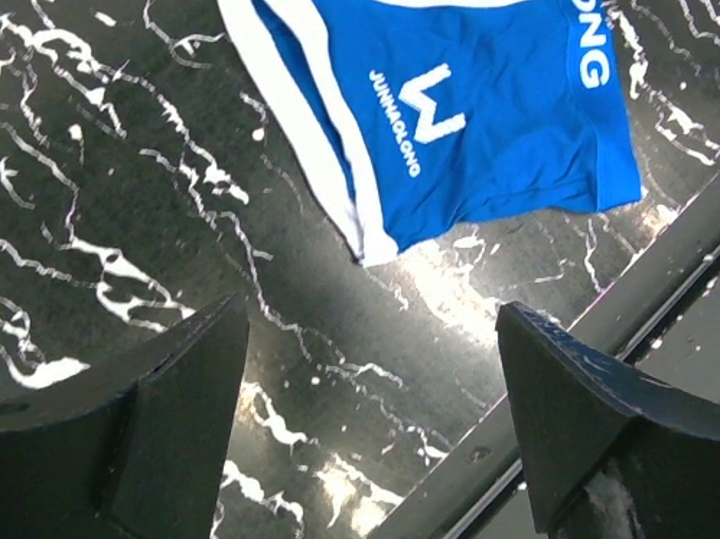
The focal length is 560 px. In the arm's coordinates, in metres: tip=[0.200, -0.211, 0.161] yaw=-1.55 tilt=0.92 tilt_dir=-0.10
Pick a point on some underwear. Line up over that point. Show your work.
Underwear: at (420, 35)
Spot straight below the gripper: (334, 289)
Gap right in the picture ≈ 0.043 m
Gap up in the picture ≈ 0.135 m
Picture right, in the arm's axes = (cos(yaw), sin(yaw)) = (cos(-1.55), sin(-1.55)) = (0.021, -1.000)
Picture up, in the arm's axes = (-sin(yaw), cos(yaw)) = (1.000, 0.021)
Move = gap right × picture right + gap up × picture up = 0.043 × (0.021, -1.000) + 0.135 × (1.000, 0.021) = (0.136, -0.040) m
Target = tip + move = (0.200, -0.211) + (0.136, -0.040) = (0.336, -0.251) m
Distance to move = √(0.136² + (-0.040)²) = 0.142 m
Lined up to begin with (within 0.02 m)? 0.142 ≥ 0.02, so no
